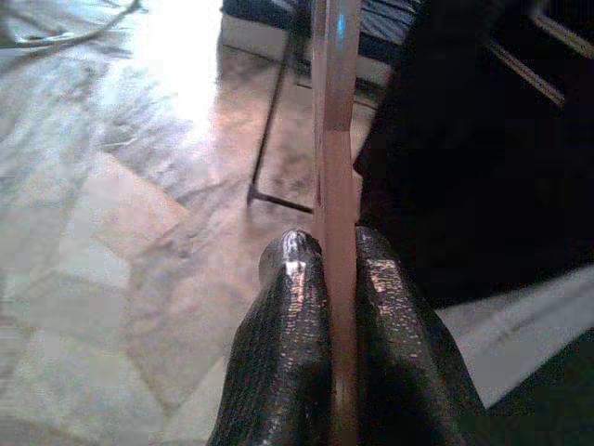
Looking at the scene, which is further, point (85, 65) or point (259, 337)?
point (85, 65)

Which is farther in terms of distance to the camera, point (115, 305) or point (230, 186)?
point (230, 186)

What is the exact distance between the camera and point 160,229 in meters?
0.924

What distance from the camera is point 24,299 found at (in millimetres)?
760

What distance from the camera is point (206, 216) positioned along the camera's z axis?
982mm

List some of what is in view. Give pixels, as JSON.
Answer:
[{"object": "pinkish hanger", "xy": [334, 111]}]

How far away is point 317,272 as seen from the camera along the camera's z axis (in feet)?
0.228

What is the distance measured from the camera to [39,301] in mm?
764

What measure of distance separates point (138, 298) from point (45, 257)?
0.740 ft

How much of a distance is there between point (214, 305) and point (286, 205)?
33.5 centimetres

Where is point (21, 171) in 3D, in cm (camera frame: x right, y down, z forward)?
(-68.1, -11.5, 92.7)

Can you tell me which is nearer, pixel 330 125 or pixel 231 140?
pixel 330 125

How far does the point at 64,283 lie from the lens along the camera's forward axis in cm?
79.6

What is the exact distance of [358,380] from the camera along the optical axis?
0.064 meters

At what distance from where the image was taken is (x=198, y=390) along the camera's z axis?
73.2 cm

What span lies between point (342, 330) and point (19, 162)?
1135 millimetres

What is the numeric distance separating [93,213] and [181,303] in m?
0.320

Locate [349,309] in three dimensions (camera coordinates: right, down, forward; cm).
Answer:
(0.9, 1.7, 6.8)
